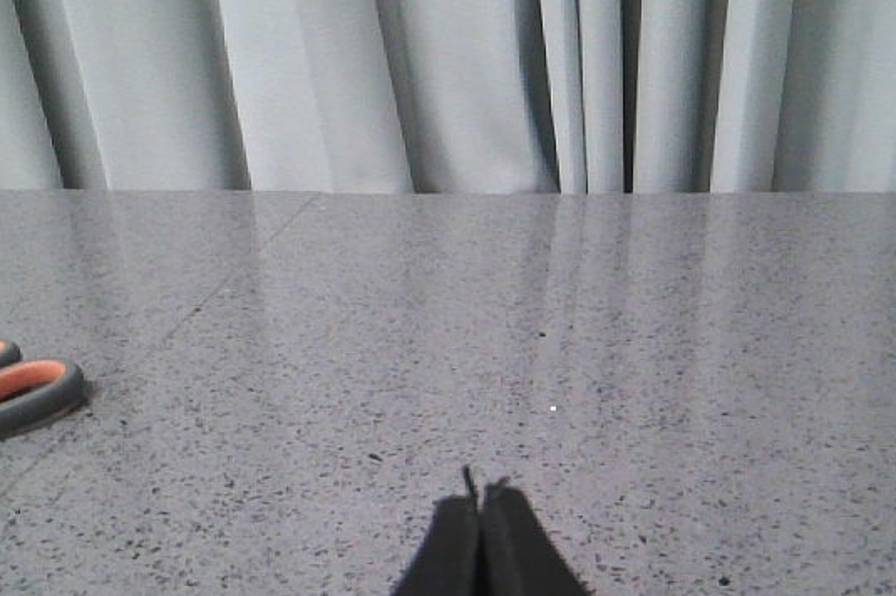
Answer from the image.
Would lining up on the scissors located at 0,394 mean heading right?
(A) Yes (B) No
(B)
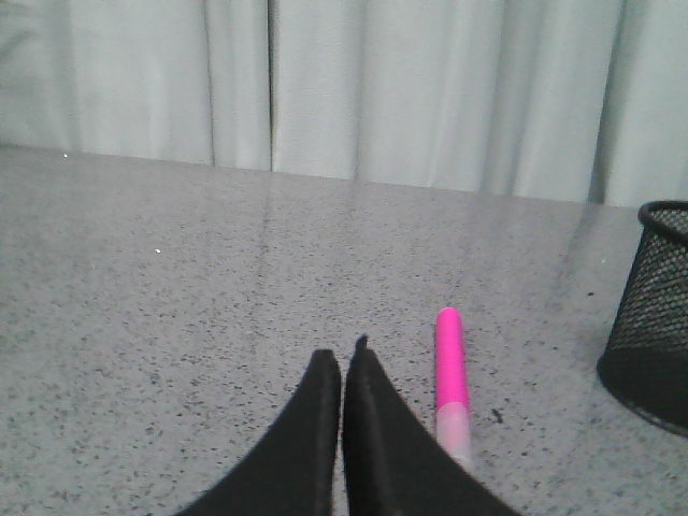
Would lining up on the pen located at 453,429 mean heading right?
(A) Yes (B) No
(A)
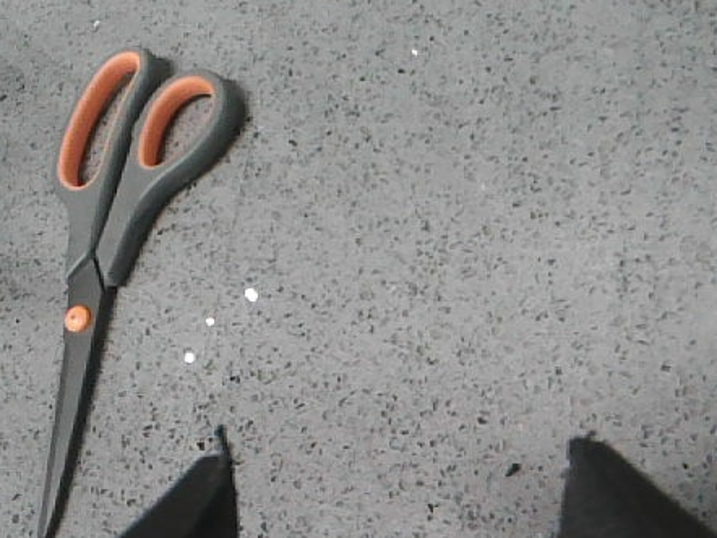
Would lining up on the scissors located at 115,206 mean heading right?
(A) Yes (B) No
(B)
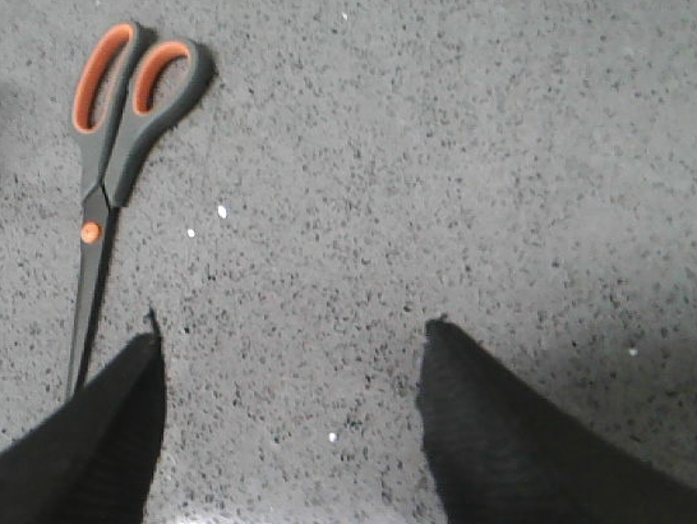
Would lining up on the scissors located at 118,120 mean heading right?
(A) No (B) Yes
(A)
